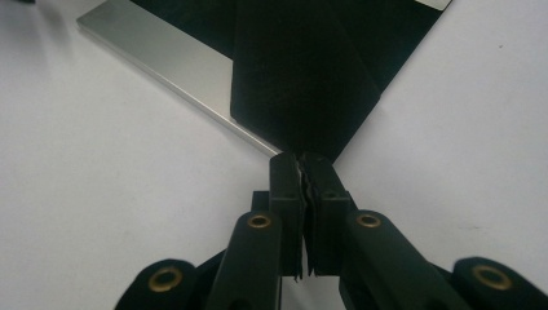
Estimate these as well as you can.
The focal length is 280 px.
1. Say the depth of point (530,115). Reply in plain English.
The depth of point (530,115) is 5.2in.
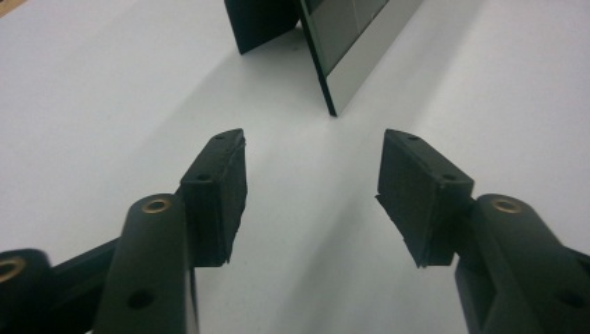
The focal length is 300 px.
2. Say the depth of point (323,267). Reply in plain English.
The depth of point (323,267) is 5.4in.
